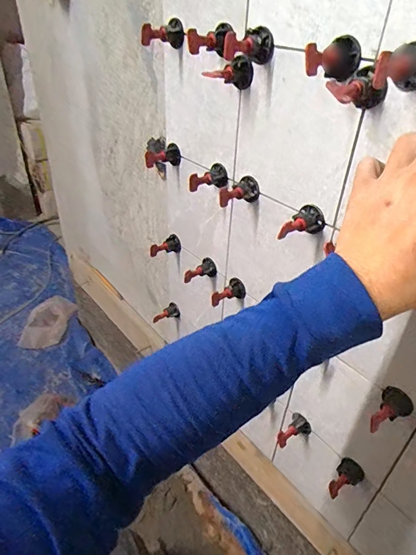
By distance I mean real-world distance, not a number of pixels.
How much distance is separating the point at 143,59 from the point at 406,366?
0.54 meters

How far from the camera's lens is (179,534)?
887mm

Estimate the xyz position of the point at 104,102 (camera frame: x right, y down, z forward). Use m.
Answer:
(-0.193, -0.325, 0.716)

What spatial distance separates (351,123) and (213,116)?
0.19 m

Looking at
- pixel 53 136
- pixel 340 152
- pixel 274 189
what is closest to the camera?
pixel 340 152

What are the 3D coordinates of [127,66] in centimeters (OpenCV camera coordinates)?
(-13.4, -35.0, 63.7)

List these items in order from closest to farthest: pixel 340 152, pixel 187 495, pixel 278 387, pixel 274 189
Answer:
pixel 278 387
pixel 340 152
pixel 274 189
pixel 187 495

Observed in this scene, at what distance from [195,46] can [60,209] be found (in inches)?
37.28

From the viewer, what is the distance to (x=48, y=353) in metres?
1.32

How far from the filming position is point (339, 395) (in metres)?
0.47

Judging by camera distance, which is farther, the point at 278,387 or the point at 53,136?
the point at 53,136

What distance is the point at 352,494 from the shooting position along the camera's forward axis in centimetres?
51.5

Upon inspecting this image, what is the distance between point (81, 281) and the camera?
111.7 cm

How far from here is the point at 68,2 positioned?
691mm

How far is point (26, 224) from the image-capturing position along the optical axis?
1.95 m

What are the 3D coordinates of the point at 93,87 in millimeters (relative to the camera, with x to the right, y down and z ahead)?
(-216, -358, 723)

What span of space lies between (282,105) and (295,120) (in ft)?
0.07

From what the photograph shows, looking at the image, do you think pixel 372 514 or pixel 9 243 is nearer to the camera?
pixel 372 514

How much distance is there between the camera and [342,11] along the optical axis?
310 mm

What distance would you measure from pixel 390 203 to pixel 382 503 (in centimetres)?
41.2

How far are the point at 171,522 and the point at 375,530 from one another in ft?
1.82

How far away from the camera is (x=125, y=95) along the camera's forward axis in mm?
655

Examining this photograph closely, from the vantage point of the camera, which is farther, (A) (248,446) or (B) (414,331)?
(A) (248,446)
